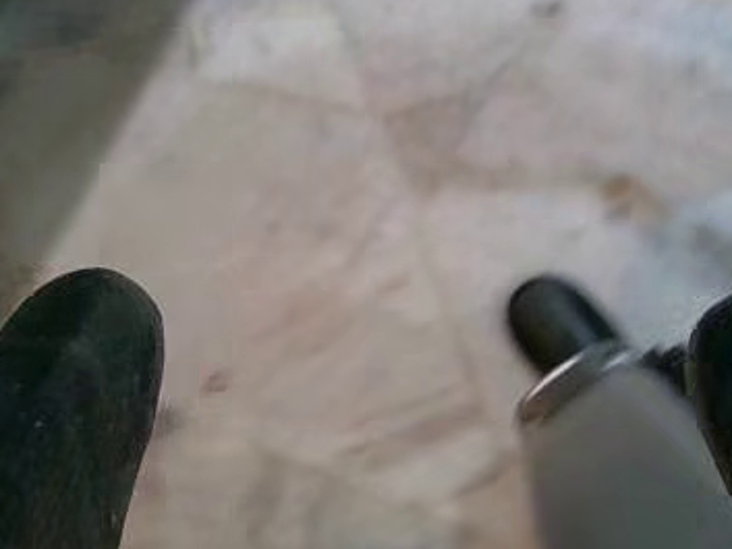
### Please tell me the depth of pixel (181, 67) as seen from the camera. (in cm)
65.6 cm.

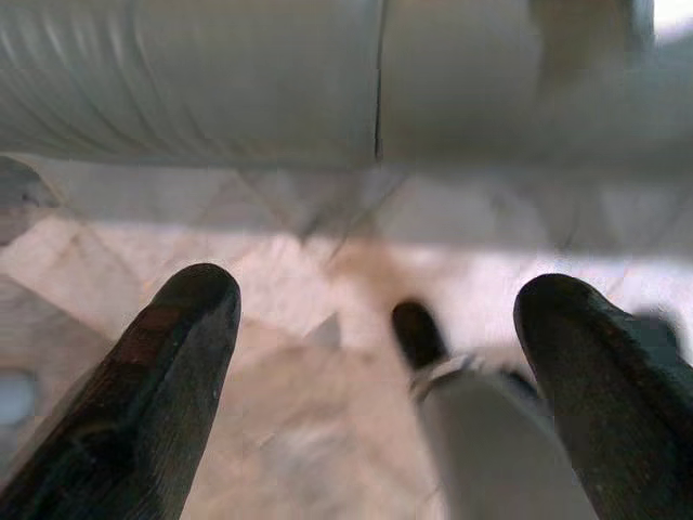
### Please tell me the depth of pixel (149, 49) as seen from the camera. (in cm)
27.4 cm.

